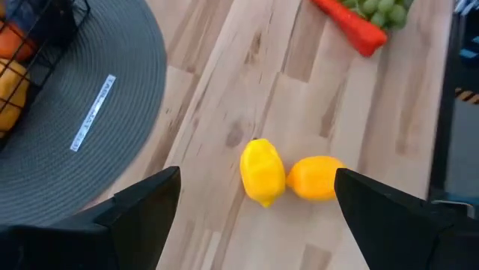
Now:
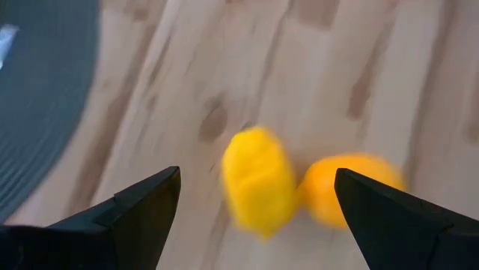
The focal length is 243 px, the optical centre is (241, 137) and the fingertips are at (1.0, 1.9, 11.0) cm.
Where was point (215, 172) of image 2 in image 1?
[234, 167]
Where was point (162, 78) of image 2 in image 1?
[202, 107]
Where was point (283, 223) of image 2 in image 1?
[278, 198]
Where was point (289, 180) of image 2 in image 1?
[281, 172]
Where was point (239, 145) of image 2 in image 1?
[252, 148]
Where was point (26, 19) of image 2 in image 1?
[121, 71]
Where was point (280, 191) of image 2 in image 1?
[276, 179]
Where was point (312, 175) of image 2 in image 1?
[297, 168]
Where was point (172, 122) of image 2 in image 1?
[208, 136]
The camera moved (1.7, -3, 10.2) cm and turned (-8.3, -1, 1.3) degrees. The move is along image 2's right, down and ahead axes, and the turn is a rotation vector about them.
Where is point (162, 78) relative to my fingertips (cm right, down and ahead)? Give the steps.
In image 1: (202, 107)
Lens distortion: small
Corrected for the turn = (202, 107) rotated by (8.3, 1, -1.3) degrees = (204, 71)
Shift in x = 204 - 162 = 42 px
Pixels from centre = 204 - 241 = -37 px
Depth = (focal length · move right - pixels from centre · move ahead) / shift = (243 · 1.7 - (-37) · 10.2) / 42 = (413.1 - (-377.4)) / 42 = 790.5 / 42 = 18.8 cm
Right of the camera = (x - centre x) · depth / focal length = (162 - 241) · 18.8 / 243 = -6.1 cm
Down from the camera = (y - centre y) · depth / focal length = (78 - 137) · 18.8 / 243 = -4.6 cm
Offset = (right, down, depth) - fingertips = (-6.1, -4.6, 18.8) - (1.0, 1.9, 11.0) = (-7.1, -6.5, 7.8) cm
Between the fingers? no
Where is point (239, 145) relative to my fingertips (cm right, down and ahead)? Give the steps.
In image 1: (252, 148)
Lens distortion: small
Corrected for the turn = (252, 148) rotated by (8.3, 1, -1.3) degrees = (256, 112)
Shift in y = 112 - 145 = -33 px
Pixels from centre = 112 - 137 = -25 px
Depth = (focal length · move down - pixels from centre · move ahead) / shift = (243 · (-3) - (-25) · 10.2) / (-33) = (-729 - (-255)) / (-33) = -474 / (-33) = 14.4 cm
Right of the camera = (x - centre x) · depth / focal length = (239 - 241) · 14.4 / 243 = -0.1 cm
Down from the camera = (y - centre y) · depth / focal length = (145 - 137) · 14.4 / 243 = 0.5 cm
Offset = (right, down, depth) - fingertips = (-0.1, 0.5, 14.4) - (1.0, 1.9, 11.0) = (-1.1, -1.4, 3.4) cm
Between the fingers? no
